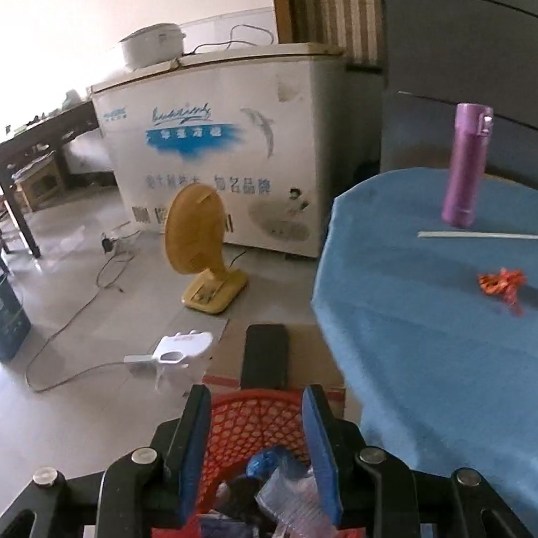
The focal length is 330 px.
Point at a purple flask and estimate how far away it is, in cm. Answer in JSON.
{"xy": [473, 123], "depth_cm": 35.8}
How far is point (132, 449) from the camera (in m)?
0.892
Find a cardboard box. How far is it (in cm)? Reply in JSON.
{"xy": [311, 363], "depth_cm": 54.6}
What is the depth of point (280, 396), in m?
0.362
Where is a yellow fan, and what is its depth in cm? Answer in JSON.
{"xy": [195, 217], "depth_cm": 107.8}
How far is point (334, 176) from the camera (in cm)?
122.2
